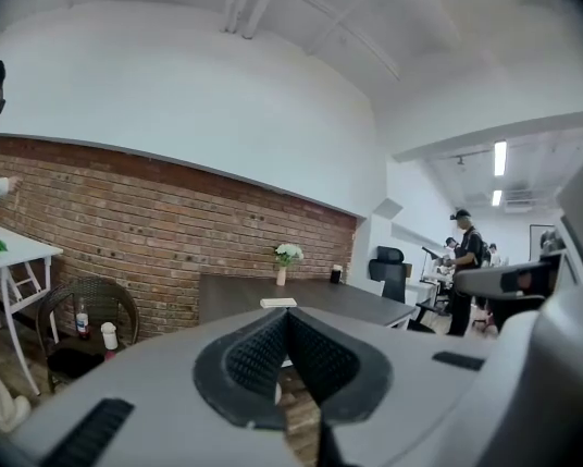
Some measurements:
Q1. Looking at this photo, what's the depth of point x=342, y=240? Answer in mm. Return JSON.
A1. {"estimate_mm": 1640}

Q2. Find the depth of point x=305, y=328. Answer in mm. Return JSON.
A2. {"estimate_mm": 88}

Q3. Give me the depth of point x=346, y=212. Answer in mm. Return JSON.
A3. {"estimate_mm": 1540}

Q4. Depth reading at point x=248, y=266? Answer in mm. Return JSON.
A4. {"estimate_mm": 1163}

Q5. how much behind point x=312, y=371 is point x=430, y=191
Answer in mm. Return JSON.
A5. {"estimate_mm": 2682}

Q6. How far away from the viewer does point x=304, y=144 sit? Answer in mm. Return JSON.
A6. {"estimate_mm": 1194}

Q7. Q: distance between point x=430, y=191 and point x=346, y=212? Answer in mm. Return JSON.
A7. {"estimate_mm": 2708}

